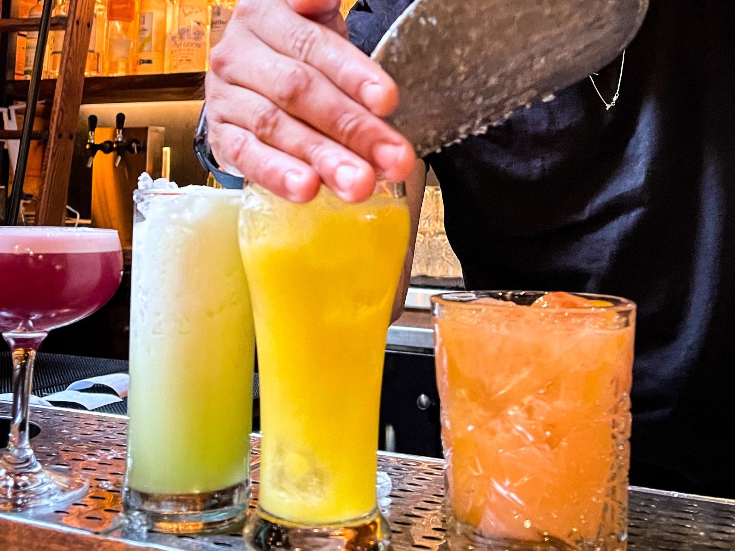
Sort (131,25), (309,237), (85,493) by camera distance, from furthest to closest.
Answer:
(131,25)
(85,493)
(309,237)

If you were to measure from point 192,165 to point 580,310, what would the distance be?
2874mm

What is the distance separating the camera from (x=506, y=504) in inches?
21.8

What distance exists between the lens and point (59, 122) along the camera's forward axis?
261cm

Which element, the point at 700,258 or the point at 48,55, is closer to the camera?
the point at 700,258

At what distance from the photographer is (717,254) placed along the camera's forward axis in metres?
1.15

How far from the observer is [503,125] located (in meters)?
1.21

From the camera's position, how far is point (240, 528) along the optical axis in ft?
2.04

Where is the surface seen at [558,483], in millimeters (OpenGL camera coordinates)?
(123, -133, -547)

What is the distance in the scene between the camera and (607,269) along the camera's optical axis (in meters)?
1.17

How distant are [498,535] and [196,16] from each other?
8.51 ft

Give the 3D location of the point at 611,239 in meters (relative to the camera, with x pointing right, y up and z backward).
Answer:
(0.33, 0.05, -1.17)

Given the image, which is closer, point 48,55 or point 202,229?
point 202,229

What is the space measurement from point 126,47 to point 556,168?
2.23m

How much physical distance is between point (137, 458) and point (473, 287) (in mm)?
821

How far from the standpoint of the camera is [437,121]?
0.61 meters

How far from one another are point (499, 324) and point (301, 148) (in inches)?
6.8

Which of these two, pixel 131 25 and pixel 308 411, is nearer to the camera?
pixel 308 411

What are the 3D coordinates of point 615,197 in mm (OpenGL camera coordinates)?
(341, 108, -1169)

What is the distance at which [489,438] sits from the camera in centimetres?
56

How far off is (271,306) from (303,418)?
78 millimetres

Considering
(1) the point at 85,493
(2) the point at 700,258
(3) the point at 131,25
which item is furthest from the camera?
(3) the point at 131,25

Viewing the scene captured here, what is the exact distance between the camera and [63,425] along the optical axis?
93 cm
